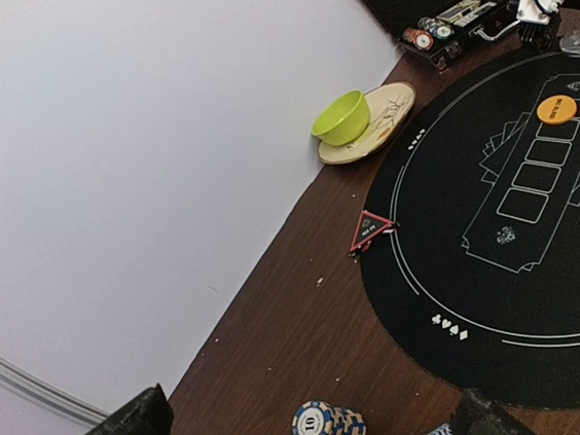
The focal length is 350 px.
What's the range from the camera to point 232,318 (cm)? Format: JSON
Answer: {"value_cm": 53.1}
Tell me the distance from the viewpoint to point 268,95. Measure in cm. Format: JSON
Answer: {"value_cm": 57.2}
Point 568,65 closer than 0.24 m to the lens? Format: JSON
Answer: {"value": false}
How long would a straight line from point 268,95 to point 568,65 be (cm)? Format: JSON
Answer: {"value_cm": 46.5}
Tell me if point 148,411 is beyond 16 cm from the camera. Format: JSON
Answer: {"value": false}
